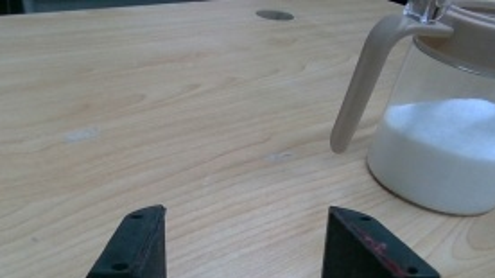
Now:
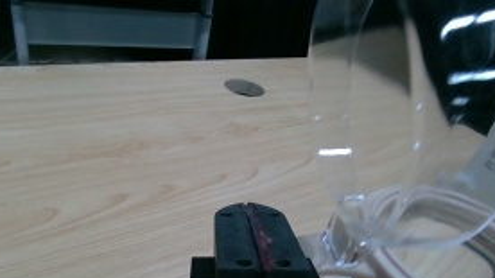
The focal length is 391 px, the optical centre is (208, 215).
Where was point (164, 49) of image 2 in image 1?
hidden
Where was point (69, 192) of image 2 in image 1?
[150, 84]
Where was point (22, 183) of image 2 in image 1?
[109, 81]
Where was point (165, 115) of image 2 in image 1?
[212, 35]
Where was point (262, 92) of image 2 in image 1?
[292, 17]
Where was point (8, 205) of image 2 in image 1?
[103, 93]
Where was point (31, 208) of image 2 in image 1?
[123, 95]
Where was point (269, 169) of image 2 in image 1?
[315, 64]
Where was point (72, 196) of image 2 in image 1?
[153, 86]
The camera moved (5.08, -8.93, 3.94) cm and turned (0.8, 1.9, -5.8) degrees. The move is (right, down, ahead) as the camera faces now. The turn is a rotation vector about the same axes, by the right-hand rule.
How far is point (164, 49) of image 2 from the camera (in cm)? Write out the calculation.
Match in image 1: hidden, so can't triangulate
Depth by eye ≈ 168.3 cm
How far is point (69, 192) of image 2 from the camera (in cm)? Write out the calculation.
Match in image 1: (150, 84)
Lens distortion: small
Corrected for the turn = (150, 84) rotated by (-0.8, -1.9, 5.8) degrees = (150, 84)
Disparity in y = 84 − 192 = -108 px
Pixels from centre = 84 − 215 = -131 px
Depth = (focal length × move down − pixels from centre × move ahead) ÷ disparity = (391 × (-8.93) − (-131) × 3.94) ÷ (-108) = (-3491.63 − (-516.14)) ÷ (-108) = -2975.49 ÷ (-108) = 27.6 cm
